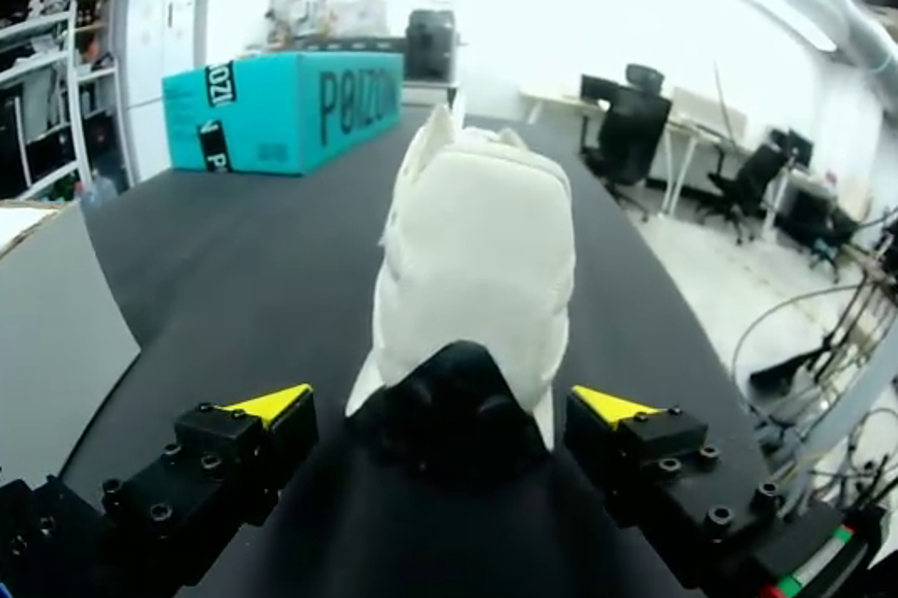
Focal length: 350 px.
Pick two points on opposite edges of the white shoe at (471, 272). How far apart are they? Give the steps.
True span ≈ 5.3 cm
Edge pixels: (385, 259), (572, 289)
Apparent span = √((572 − 385)² + (289 − 259)²) = 189 px
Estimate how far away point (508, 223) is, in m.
0.09
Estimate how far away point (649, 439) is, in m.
0.06
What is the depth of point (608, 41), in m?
2.48
